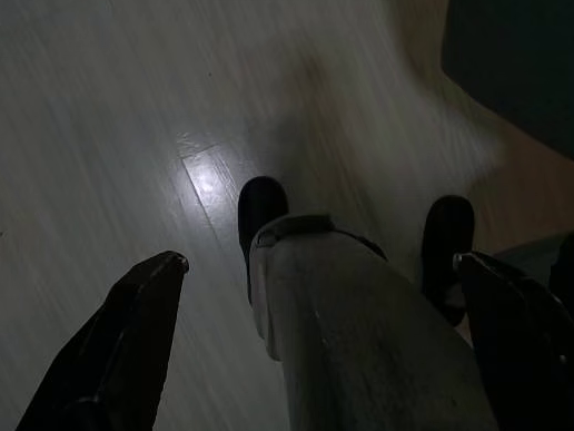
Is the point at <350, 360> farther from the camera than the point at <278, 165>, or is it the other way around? the point at <278, 165>
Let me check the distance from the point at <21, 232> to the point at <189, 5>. 35.3 centimetres
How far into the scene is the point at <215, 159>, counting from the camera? 58.6 centimetres
